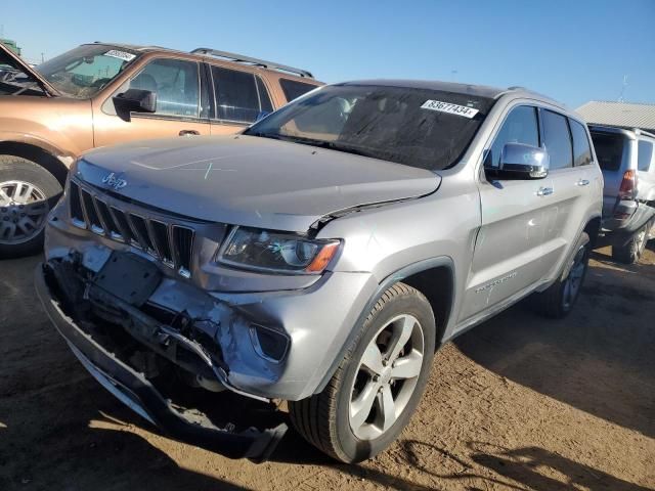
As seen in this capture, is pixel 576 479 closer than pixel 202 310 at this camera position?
No

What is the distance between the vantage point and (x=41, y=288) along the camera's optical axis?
8.38 feet

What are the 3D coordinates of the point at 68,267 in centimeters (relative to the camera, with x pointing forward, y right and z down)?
(257, -122, 10)

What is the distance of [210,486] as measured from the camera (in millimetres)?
2393

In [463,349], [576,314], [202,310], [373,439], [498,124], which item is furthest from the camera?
[576,314]

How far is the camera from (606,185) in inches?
297

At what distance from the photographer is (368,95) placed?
3797 millimetres

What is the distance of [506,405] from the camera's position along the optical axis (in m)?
3.44

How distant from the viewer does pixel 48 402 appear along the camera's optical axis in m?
2.79

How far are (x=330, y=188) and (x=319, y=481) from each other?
135 centimetres

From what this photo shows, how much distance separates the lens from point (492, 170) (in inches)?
124

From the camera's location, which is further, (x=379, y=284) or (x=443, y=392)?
(x=443, y=392)

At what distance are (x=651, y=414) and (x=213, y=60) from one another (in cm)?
500

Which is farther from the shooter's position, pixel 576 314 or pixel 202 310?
pixel 576 314

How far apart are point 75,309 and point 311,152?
147 cm

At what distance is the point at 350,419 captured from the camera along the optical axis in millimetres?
2428

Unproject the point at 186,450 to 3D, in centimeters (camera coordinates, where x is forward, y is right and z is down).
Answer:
(260, -67, 97)

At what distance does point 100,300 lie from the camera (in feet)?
7.57

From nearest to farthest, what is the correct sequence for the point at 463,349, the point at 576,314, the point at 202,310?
the point at 202,310, the point at 463,349, the point at 576,314

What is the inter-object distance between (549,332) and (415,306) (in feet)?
9.24

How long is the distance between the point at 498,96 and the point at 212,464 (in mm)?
2745

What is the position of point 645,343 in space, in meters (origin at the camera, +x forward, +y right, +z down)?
(4.96, 2.88, 0.88)

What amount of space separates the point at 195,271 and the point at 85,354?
60 centimetres
